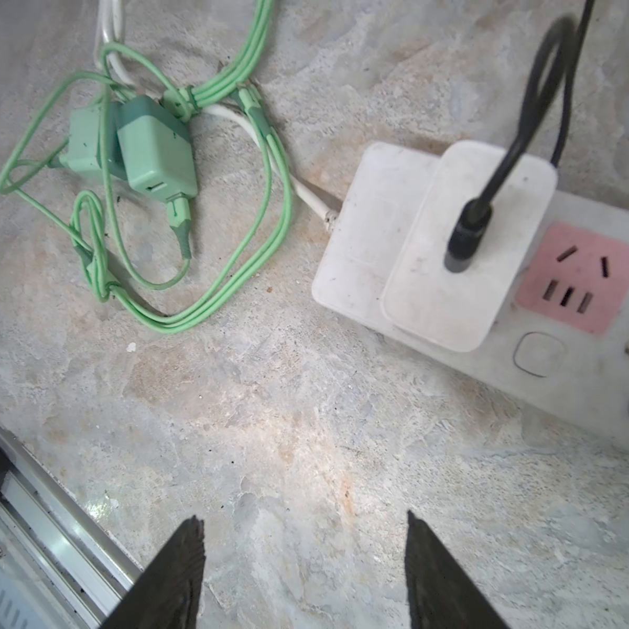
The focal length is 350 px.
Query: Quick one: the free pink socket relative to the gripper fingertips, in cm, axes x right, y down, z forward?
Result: (11.2, -7.7, 4.5)
